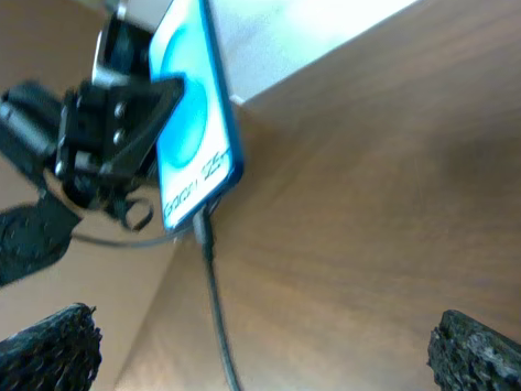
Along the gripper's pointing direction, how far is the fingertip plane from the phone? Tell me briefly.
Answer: Approximately 10.9 centimeters.
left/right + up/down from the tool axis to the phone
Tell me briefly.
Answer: It needs 3.7 centimeters left and 1.4 centimeters up.
